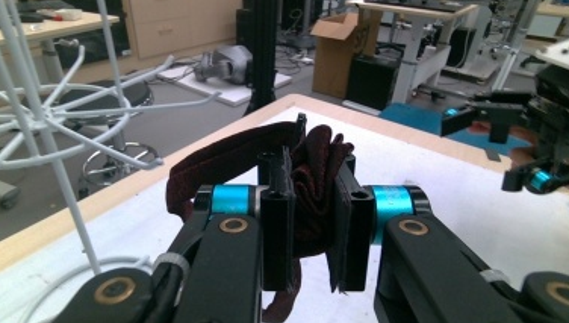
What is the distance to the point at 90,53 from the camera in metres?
2.338

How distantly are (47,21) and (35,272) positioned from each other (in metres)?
1.384

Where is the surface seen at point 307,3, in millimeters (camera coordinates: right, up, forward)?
(243, 1649, 3423)

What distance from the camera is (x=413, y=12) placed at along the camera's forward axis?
69.16 inches

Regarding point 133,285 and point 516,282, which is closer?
point 133,285

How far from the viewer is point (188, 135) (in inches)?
74.62

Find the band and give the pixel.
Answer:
[200,176]

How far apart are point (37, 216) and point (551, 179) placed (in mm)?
1603

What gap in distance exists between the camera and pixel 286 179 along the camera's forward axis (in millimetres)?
89

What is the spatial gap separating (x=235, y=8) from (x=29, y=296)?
134.72 inches

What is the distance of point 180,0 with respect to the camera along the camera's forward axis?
2.756 metres

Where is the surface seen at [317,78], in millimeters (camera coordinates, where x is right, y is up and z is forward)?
(244, 632, 2496)

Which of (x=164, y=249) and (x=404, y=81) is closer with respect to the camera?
(x=164, y=249)

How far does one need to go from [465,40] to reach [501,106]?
3199 mm

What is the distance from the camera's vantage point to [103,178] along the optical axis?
1413mm

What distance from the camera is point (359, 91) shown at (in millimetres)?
2336

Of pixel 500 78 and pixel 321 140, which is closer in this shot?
pixel 321 140

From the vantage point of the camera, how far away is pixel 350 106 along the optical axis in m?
2.332
